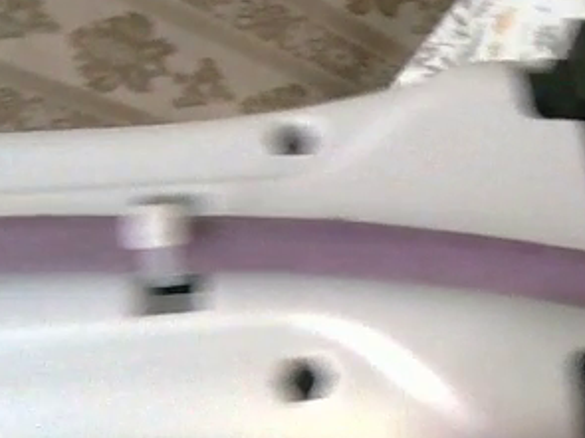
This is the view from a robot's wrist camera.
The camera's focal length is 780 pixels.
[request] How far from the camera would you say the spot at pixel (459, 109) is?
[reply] ~10.6 centimeters
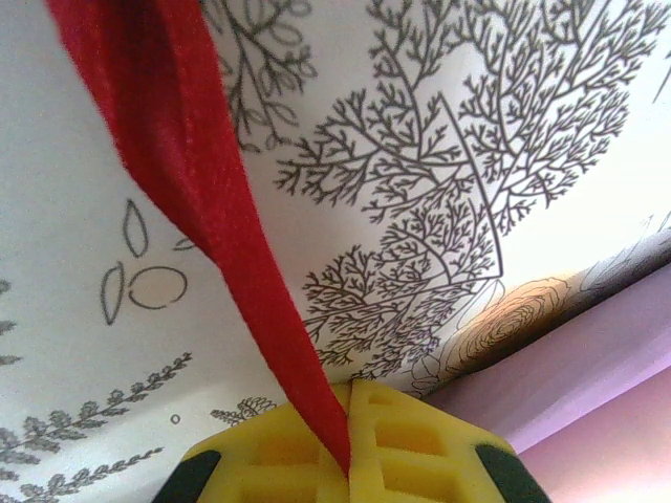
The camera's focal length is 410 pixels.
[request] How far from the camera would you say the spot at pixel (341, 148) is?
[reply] ~5.0 centimeters
